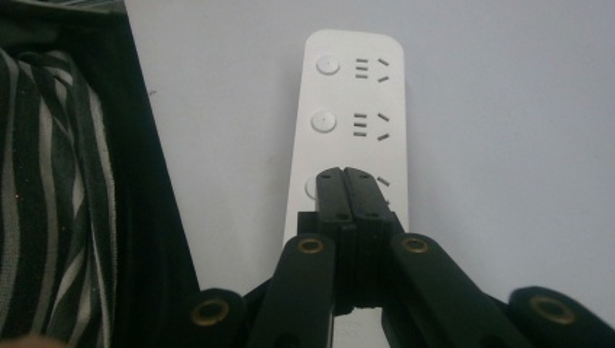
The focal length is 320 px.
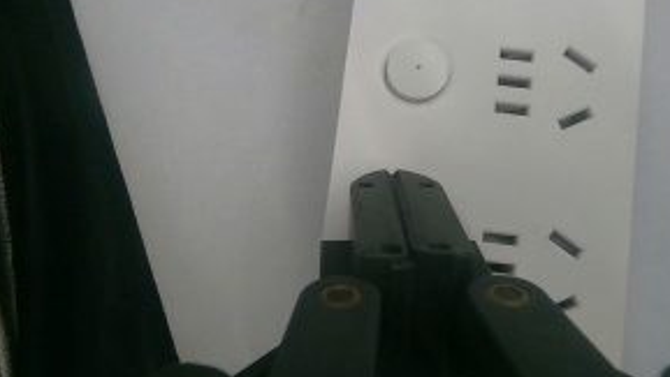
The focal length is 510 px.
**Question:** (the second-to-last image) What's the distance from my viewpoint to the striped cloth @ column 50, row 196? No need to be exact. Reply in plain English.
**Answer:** Approximately 9 inches.

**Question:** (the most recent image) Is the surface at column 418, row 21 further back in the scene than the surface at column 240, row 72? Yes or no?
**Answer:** No.

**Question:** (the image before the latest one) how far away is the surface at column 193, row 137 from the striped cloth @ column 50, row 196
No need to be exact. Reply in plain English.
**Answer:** ~4 inches

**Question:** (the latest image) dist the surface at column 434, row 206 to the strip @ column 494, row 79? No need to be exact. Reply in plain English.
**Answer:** roughly 2 inches

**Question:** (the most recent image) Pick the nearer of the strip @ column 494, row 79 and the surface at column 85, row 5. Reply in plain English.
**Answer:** Closer: the strip @ column 494, row 79

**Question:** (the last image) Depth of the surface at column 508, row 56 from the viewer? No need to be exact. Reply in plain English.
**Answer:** Looks like 5 inches.

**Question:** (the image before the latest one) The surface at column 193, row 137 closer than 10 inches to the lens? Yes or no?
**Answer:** Yes.

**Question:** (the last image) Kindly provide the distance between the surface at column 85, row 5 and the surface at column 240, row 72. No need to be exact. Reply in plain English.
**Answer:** Somewhere around 2 inches.

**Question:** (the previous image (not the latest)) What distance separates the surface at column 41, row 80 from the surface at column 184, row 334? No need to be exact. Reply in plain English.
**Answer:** Estimated: 13 inches.

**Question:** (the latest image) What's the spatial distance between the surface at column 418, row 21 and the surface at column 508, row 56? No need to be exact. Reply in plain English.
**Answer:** Just about 1 inch.

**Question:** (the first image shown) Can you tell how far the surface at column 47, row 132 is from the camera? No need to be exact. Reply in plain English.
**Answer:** It's roughly 9 inches from the lens.

